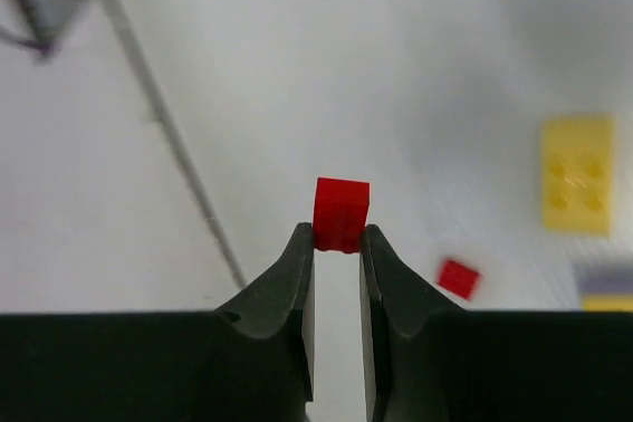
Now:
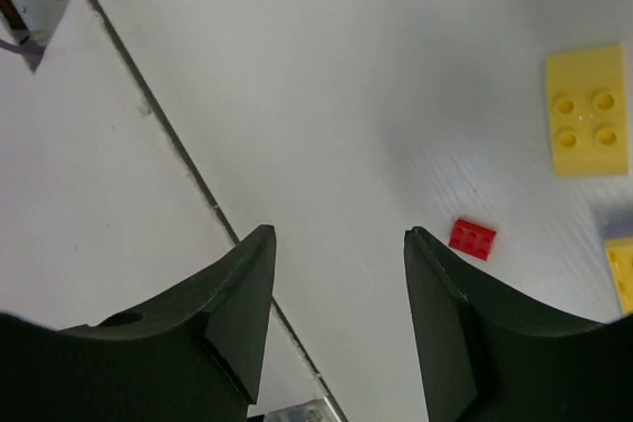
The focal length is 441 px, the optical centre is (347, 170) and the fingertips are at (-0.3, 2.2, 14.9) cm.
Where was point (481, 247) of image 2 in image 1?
[464, 286]
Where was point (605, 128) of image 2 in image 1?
[591, 194]
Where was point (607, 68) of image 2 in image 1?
[599, 139]
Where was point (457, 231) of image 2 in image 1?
[444, 270]
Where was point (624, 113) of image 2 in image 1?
[609, 182]
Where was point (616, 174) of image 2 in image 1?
[599, 237]
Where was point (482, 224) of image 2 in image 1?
[468, 266]
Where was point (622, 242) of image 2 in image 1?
[597, 298]
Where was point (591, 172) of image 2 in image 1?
[576, 232]
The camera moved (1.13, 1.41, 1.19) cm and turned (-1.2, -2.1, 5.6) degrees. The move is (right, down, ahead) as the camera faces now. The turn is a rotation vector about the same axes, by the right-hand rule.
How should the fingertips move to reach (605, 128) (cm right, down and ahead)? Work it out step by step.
Same point in image 1: (591, 194)
Lens distortion: small
Without the rotation = (591, 194) rotated by (1.2, 2.1, -5.6) degrees = (613, 160)
Shift in y = 160 - 128 = 32 px
Pixels from centre = 160 - 170 = -10 px
Depth = (focal length × move down - pixels from centre × move ahead) / shift = (441 × 1.41 - (-10) × 1.19) / 32 = (621.81 - (-11.9)) / 32 = 633.71 / 32 = 19.8 cm
Right of the camera = (x - centre x) × depth / focal length = (605 - 347) × 19.8 / 441 = 11.6 cm
Down from the camera = (y - centre y) × depth / focal length = (128 - 170) × 19.8 / 441 = -1.9 cm
From the fingertips = (right, down, depth) - fingertips = (11.6, -1.9, 19.8) - (-0.3, 2.2, 14.9) = (11.9, -4.1, 4.9) cm
Between the fingers? no
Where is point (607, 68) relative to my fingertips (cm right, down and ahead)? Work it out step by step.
Same point in image 1: (599, 139)
Lens distortion: small
Without the rotation = (599, 139) rotated by (1.2, 2.1, -5.6) degrees = (617, 103)
Shift in y = 103 - 68 = 35 px
Pixels from centre = 103 - 170 = -67 px
Depth = (focal length × move down - pixels from centre × move ahead) / shift = (441 × 1.41 - (-67) × 1.19) / 35 = (621.81 - (-79.73)) / 35 = 701.54 / 35 = 20.0 cm
Right of the camera ≈ 11.9 cm
Down from the camera ≈ -4.7 cm
From the fingertips = (right, down, depth) - fingertips = (11.9, -4.7, 20.0) - (-0.3, 2.2, 14.9) = (12.2, -6.9, 5.1) cm
Between the fingers? no
